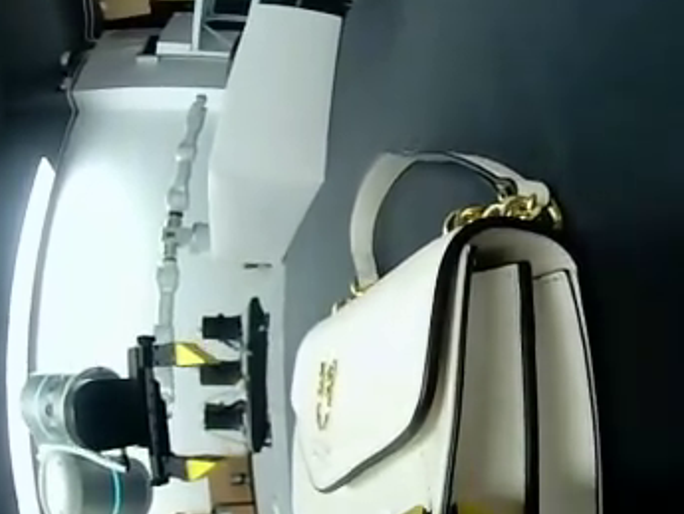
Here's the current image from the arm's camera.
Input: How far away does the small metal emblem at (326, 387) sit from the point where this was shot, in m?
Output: 0.17
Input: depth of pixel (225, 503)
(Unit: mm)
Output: 2201
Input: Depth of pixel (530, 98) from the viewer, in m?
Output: 0.15
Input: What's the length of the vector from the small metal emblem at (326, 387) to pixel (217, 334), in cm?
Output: 200
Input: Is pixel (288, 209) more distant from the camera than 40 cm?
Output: Yes.
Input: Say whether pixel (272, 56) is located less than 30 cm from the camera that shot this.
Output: No.
